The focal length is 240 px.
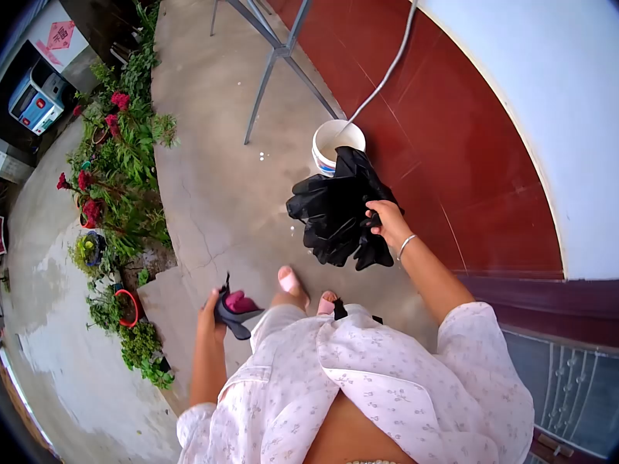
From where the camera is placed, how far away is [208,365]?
39.1 cm

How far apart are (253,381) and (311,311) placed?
105.6cm

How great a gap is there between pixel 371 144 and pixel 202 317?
128.1 centimetres

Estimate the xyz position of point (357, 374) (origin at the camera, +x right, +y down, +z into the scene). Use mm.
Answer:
(45, 139, 198)

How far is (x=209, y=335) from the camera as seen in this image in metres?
0.443

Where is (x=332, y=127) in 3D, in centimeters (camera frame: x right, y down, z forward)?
(12.4, -57.9, 123.5)

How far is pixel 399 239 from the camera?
0.436 meters

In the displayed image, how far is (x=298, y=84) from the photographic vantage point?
1497mm

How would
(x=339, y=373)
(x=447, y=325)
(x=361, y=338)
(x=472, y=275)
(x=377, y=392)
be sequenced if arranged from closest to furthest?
1. (x=377, y=392)
2. (x=339, y=373)
3. (x=361, y=338)
4. (x=447, y=325)
5. (x=472, y=275)

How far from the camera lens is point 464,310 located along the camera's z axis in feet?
1.043

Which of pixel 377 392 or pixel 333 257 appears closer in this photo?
pixel 377 392

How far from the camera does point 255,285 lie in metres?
1.334

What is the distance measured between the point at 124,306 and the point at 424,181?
2.334m

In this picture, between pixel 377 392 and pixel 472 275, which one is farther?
pixel 472 275

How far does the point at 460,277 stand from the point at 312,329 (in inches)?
33.08

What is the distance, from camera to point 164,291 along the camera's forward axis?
1434 mm

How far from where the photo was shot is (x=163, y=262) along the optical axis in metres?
2.082

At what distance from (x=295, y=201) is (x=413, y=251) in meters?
0.470

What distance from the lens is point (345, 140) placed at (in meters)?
1.239

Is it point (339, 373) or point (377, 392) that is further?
point (339, 373)

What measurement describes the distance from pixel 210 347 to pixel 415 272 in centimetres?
43.6

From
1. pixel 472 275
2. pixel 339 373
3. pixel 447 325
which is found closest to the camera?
pixel 339 373

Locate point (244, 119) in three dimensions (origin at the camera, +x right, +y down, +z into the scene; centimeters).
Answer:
(-45.9, -76.8, 147.4)
